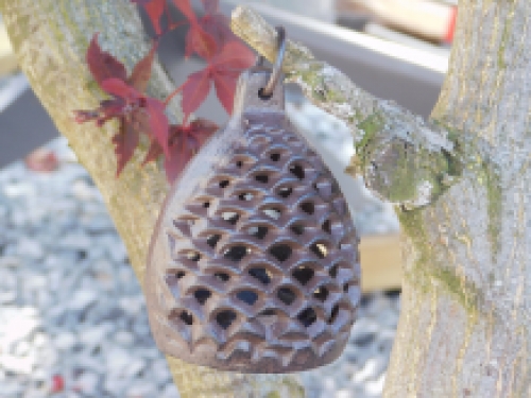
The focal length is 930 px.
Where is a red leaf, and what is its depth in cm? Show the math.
Location: (186, 144)
Edges: (166, 176), (204, 120)
Size in pixels = √((204 − 166)² + (176 − 120)²) = 68 px
Real size ≈ 3.2 cm
Depth = focal length × real size / size in pixels = 930 × 3.2 / 68 = 43.8 cm
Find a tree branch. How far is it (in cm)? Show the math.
Location: (370, 119)
Edges: (234, 11), (444, 189)
Size in pixels = √((444 − 234)² + (189 − 11)²) = 275 px
Real size ≈ 11.2 cm
Depth = focal length × real size / size in pixels = 930 × 11.2 / 275 = 37.9 cm
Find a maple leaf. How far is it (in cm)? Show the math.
Location: (125, 103)
Edges: (97, 35), (167, 155)
Size in pixels = √((167 − 97)² + (155 − 35)²) = 139 px
Real size ≈ 6.5 cm
Depth = focal length × real size / size in pixels = 930 × 6.5 / 139 = 43.5 cm
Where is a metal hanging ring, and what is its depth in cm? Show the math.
Location: (277, 64)
Edges: (267, 98), (283, 27)
Size in pixels = √((283 − 267)² + (98 − 27)²) = 73 px
Real size ≈ 2.9 cm
Depth = focal length × real size / size in pixels = 930 × 2.9 / 73 = 36.9 cm
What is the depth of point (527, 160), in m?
0.384
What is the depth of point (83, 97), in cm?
48.5
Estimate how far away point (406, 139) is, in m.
0.375
